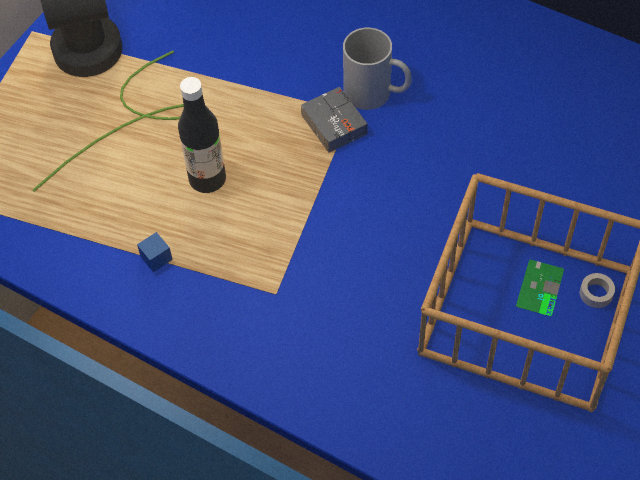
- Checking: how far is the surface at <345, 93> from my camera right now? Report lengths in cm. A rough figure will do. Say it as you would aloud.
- Two hundred one centimetres
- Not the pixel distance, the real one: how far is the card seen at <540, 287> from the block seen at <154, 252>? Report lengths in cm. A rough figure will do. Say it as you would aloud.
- Fifty-eight centimetres
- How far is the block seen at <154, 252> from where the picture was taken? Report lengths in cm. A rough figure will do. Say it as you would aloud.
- One hundred eighty-three centimetres
